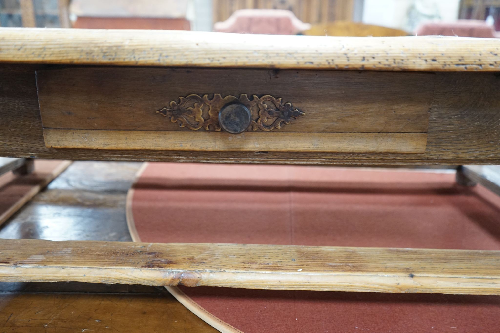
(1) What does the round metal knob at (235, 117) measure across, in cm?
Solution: 3.4 centimeters
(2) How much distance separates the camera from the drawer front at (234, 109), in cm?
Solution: 52.1 centimeters
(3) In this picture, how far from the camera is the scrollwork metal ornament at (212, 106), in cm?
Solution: 53.1 centimeters
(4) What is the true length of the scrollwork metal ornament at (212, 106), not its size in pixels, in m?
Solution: 0.160 meters
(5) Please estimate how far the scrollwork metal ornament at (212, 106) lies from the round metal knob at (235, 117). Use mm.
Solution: 29 millimeters
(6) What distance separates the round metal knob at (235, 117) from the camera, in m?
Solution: 0.524 meters
